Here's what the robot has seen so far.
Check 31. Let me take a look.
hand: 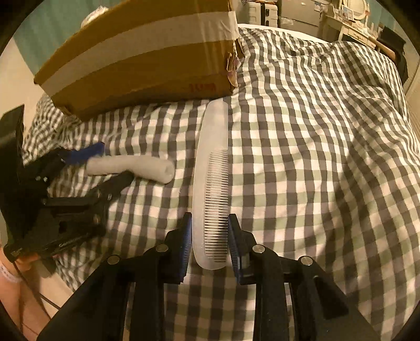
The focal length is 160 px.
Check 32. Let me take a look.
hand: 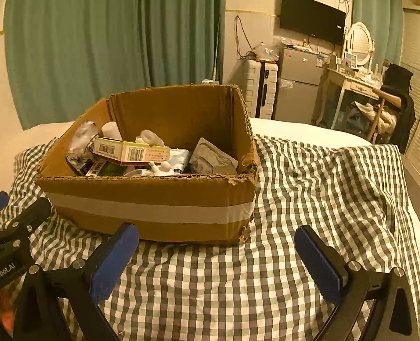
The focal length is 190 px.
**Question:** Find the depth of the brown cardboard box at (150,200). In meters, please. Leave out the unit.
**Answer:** 0.169

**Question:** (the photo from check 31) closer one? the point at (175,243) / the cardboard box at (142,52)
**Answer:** point at (175,243)

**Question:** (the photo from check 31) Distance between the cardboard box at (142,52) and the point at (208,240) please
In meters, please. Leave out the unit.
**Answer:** 0.178

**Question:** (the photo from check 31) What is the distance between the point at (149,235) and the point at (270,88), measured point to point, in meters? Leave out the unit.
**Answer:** 0.215

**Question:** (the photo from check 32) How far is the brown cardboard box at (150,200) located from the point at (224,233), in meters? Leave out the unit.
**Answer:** 0.096

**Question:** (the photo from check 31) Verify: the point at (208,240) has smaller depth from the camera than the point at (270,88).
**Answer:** yes

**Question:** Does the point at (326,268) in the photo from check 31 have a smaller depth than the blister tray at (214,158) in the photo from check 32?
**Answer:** yes

